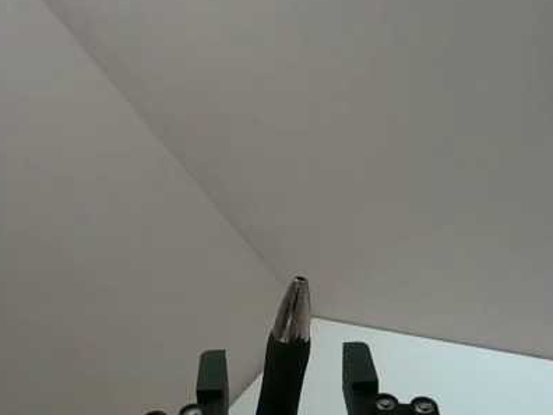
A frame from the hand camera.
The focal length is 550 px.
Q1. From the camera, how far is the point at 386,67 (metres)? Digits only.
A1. 0.367

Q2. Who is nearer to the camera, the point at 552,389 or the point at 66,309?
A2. point at 552,389

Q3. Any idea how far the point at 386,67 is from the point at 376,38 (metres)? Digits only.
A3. 0.022

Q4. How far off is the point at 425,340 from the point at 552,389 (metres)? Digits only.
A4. 0.186

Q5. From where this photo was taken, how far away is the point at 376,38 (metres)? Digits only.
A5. 0.353

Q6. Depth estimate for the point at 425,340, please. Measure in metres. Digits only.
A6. 0.630

